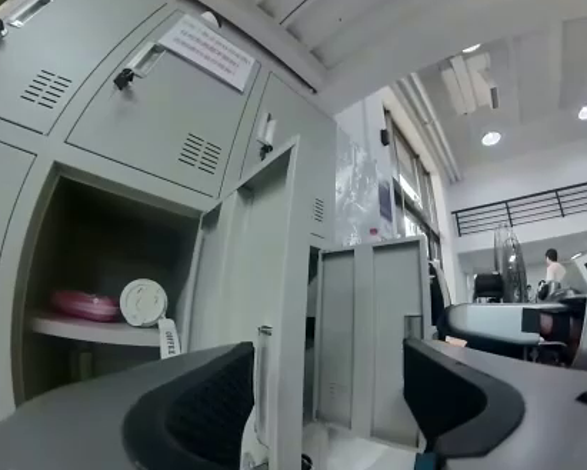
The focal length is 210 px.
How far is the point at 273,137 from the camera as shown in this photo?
1.631 feet

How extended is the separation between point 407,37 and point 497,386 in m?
1.606

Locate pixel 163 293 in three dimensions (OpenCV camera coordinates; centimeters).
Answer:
(-25.7, 11.3, 39.6)

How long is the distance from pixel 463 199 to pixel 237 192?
5884mm

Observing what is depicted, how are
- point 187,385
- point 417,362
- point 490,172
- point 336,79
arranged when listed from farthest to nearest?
1. point 490,172
2. point 336,79
3. point 417,362
4. point 187,385

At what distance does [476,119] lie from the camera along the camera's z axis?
10.739 feet

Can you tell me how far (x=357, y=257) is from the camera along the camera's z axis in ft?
1.519

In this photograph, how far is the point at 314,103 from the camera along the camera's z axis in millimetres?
636

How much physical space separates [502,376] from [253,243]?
0.686 ft

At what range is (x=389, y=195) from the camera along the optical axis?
6.532ft

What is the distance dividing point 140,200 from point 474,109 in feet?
18.074

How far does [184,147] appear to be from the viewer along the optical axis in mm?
355

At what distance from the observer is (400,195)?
276.5cm

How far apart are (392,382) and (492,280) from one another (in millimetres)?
1144

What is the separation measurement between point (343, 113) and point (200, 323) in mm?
1897

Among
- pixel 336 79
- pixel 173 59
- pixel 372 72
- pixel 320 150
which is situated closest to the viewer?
pixel 173 59

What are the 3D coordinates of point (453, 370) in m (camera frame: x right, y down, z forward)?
(0.059, 0.053, 0.061)

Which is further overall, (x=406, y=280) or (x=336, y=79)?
(x=336, y=79)

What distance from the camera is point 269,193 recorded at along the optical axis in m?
0.218

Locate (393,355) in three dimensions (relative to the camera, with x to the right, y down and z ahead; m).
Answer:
(0.186, 0.236, 0.357)

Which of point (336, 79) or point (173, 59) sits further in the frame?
point (336, 79)

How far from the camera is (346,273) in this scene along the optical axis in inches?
18.96

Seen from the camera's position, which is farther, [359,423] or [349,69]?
[349,69]
